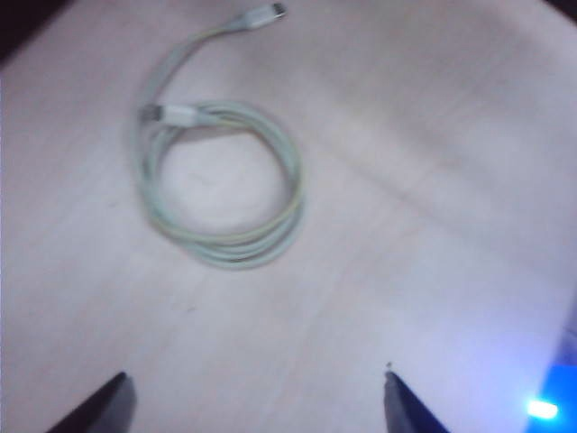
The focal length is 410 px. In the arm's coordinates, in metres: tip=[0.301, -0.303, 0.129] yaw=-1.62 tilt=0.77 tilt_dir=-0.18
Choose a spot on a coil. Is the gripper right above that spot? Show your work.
Coil: pixel (229, 257)
Going straight down, the gripper lands at: (247, 353)
Error right in the picture ~ -0.011 m
Error up in the picture ~ 0.044 m
Picture right, in the arm's axes = (cos(yaw), sin(yaw)) = (cos(-1.62), sin(-1.62)) = (-0.049, -0.999)
Picture up, in the arm's axes = (-sin(yaw), cos(yaw)) = (0.999, -0.049)
Move = error right * picture right + error up * picture up = -0.011 * (-0.049, -0.999) + 0.044 * (0.999, -0.049) = (0.044, 0.009) m
Goal = tip + move = (0.301, -0.303) + (0.044, 0.009) = (0.345, -0.294) m
Distance to move = sqrt(0.044**2 + 0.009**2) = 0.045 m
Lined up (within 0.02 m)? 0.045 >= 0.02, so no
